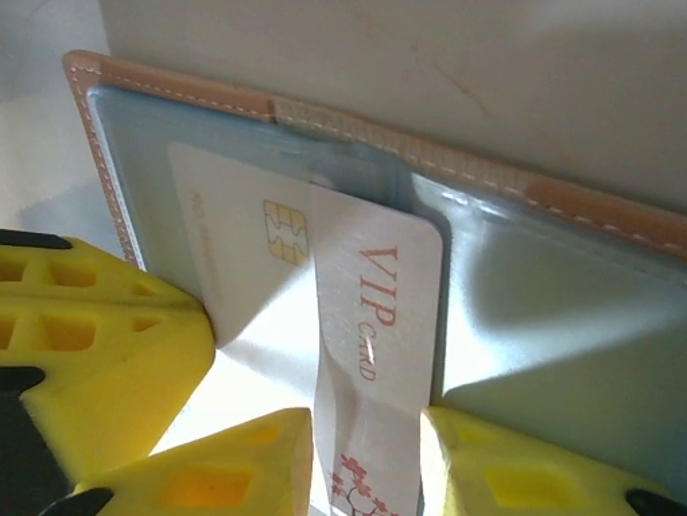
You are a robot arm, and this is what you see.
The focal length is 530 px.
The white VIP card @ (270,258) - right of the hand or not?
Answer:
nope
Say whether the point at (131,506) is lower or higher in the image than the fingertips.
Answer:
lower
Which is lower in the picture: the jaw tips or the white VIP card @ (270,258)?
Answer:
the jaw tips
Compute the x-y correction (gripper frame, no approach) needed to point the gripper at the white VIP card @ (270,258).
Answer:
left by 1.8 cm; up by 2.7 cm
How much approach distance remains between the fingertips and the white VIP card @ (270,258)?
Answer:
approximately 1.6 cm
